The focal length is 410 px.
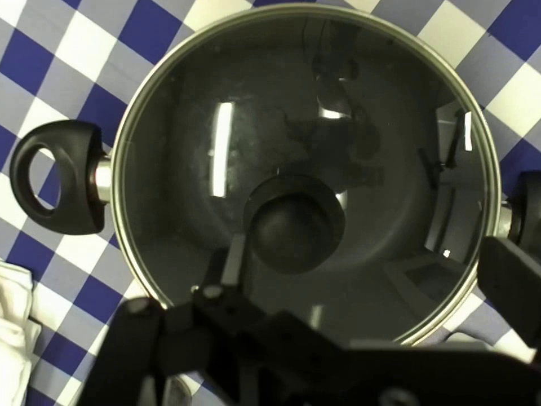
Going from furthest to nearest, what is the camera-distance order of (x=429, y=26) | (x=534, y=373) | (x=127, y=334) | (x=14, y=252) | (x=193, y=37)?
1. (x=14, y=252)
2. (x=429, y=26)
3. (x=193, y=37)
4. (x=127, y=334)
5. (x=534, y=373)

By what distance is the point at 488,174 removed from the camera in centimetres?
24.5

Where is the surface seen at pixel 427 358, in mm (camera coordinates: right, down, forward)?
(36, 35, 93)

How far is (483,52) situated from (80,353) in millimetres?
502

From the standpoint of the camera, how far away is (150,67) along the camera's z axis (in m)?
0.362

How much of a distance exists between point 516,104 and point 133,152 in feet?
0.968

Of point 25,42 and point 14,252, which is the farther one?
point 14,252

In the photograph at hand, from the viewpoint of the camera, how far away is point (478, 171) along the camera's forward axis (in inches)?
9.71

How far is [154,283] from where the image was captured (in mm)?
291

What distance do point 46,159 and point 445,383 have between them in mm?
416

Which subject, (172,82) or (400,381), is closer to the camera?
(400,381)

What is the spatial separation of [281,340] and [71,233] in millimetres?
263

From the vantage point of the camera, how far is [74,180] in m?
0.291

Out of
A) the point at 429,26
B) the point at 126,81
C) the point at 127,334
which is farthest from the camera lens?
the point at 126,81

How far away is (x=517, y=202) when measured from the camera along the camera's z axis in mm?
258

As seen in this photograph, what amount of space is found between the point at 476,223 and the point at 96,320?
399 millimetres

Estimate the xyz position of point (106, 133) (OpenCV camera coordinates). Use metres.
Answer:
(-0.151, -0.064, 0.388)

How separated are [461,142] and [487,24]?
13.1 centimetres

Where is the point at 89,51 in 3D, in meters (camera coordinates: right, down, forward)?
(-0.156, -0.132, 0.366)

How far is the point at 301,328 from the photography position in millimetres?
94

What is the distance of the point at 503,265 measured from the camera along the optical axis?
0.140 meters

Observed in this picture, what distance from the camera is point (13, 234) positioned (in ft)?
1.445

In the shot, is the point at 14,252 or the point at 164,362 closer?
the point at 164,362
